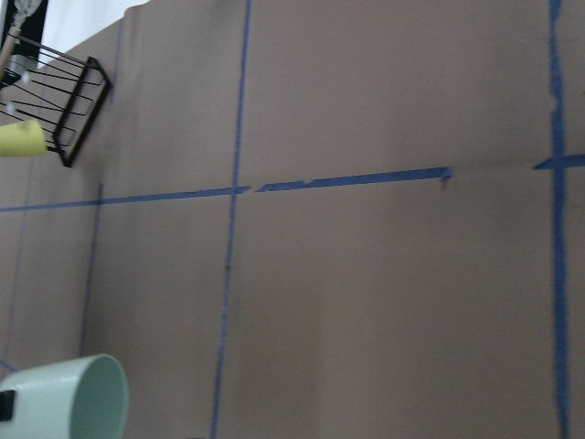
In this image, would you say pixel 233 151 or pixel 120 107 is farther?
pixel 120 107

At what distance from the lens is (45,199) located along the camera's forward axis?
1036mm

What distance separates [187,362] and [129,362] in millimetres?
160

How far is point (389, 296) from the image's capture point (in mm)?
432

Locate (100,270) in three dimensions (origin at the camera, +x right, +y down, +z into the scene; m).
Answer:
(-0.376, 0.101, 0.820)

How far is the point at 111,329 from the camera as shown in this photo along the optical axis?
76.4 centimetres

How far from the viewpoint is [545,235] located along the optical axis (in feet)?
1.155

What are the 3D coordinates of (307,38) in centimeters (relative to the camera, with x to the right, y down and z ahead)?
(1.8, -23.5, 55.4)

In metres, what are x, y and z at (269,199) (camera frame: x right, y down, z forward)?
(-0.032, -0.024, 0.558)

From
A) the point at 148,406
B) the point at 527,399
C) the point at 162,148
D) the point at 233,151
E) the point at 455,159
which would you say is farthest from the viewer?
the point at 162,148

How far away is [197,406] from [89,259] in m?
0.422

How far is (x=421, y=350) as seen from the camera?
40.4 centimetres

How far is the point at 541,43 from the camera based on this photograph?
14.75 inches

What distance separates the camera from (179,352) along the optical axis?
0.632 meters

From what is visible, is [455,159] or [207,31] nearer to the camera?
[455,159]

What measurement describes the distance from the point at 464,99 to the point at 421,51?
0.253 feet

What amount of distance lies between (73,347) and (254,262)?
1.717 ft

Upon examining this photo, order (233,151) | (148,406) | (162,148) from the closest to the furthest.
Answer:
(233,151), (148,406), (162,148)

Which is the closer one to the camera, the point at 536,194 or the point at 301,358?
the point at 536,194

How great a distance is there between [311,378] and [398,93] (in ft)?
1.084

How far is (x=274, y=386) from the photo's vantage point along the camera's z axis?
0.511m

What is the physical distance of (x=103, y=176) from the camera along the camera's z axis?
0.860m

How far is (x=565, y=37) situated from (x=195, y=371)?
583mm
